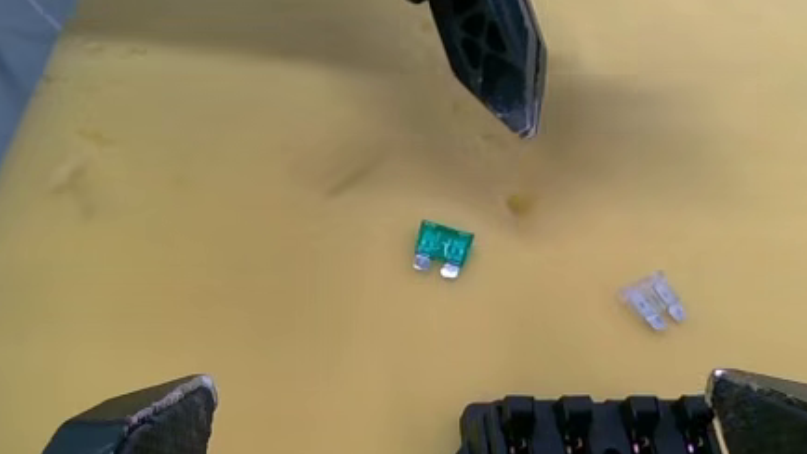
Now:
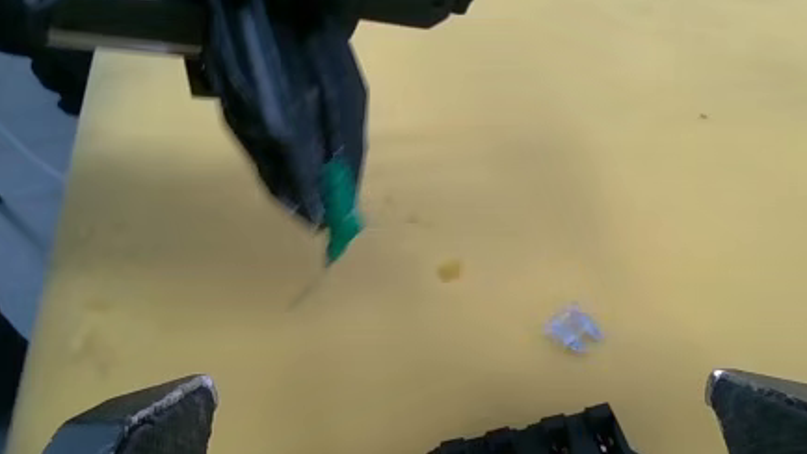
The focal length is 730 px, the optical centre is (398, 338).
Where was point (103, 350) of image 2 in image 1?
[92, 191]
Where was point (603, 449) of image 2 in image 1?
[690, 449]
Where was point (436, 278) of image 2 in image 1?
[504, 207]
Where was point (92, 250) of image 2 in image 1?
[100, 71]
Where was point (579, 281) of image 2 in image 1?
[666, 251]
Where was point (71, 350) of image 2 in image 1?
[53, 182]
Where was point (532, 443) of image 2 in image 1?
[610, 423]
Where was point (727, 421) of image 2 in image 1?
on the gripper
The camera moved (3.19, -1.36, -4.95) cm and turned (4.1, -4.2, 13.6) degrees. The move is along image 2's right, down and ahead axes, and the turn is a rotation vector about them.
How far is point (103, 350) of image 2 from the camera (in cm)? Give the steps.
Same point in image 1: (92, 191)
Lens distortion: small
Without the rotation = (92, 191) rotated by (-4.1, 4.2, -13.6) degrees = (136, 314)
Parallax in y = 314 - 350 = -36 px
Pixels from centre = 314 - 338 = -24 px
Depth = (focal length × move down - pixels from centre × move ahead) / parallax = (730 × (-1.36) - (-24) × (-4.95)) / (-36) = (-992.8 - 118.8) / (-36) = -1111.6 / (-36) = 30.9 cm
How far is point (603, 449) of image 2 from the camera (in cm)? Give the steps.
Same point in image 1: (690, 449)
Lens distortion: small
Without the rotation = (690, 449) rotated by (-4.1, 4.2, -13.6) degrees = (782, 425)
Parallax in x = 782 - 603 = 179 px
Pixels from centre = 782 - 398 = 384 px
Depth = (focal length × move right - pixels from centre × move ahead) / parallax = (730 × 3.19 - 384 × (-4.95)) / 179 = (2328.7 - (-1900.8)) / 179 = 4229.5 / 179 = 23.6 cm
